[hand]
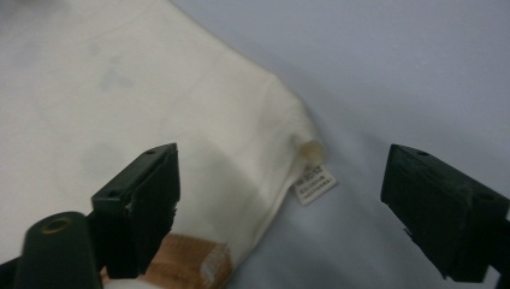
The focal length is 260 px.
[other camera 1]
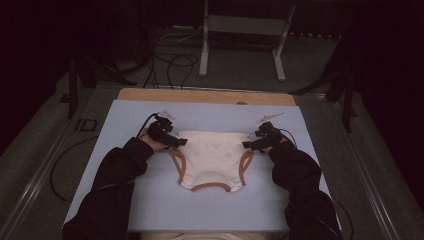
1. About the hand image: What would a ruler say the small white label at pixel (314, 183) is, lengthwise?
0.018m.
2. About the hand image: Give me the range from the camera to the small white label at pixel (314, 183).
0.118m.
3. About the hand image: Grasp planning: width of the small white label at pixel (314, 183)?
0.013m.
